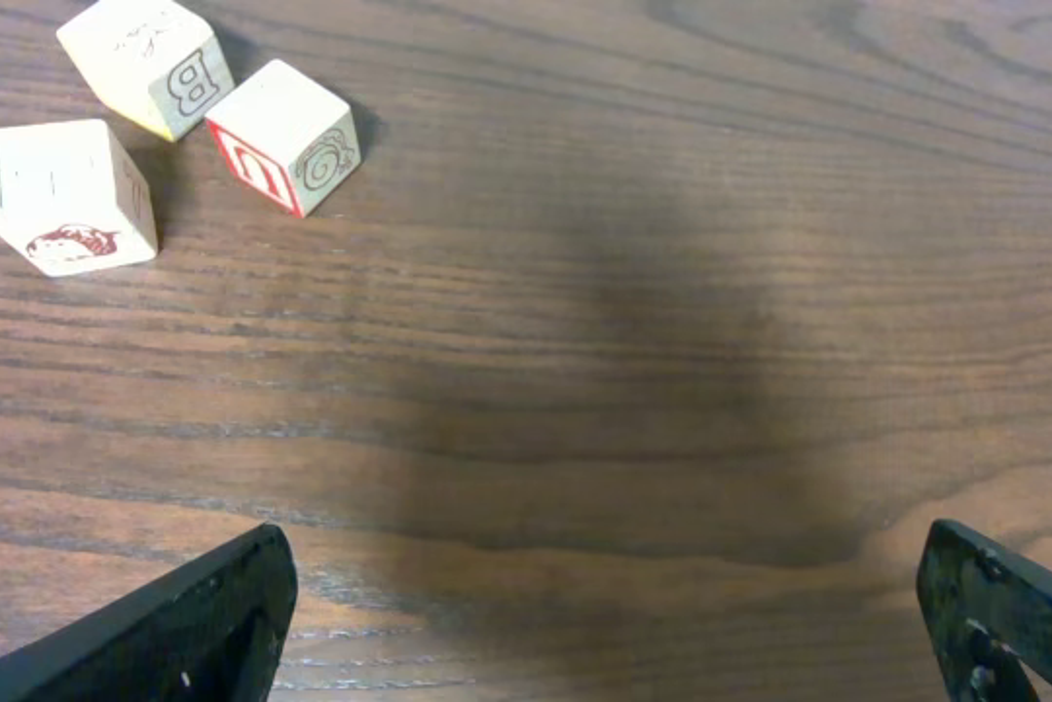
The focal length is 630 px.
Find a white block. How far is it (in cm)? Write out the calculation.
Position in the image: (65, 192)
Edge pixels: (58, 124), (74, 271)
Apparent span = √((74 - 58)² + (271 - 124)²) = 148 px
Actual span ≈ 4.1 cm
Depth = focal length × actual span / apparent span = 630 × 4.1 / 148 = 17.5 cm
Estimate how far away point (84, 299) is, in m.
0.19
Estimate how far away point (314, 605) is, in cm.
17.2
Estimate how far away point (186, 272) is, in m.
0.20
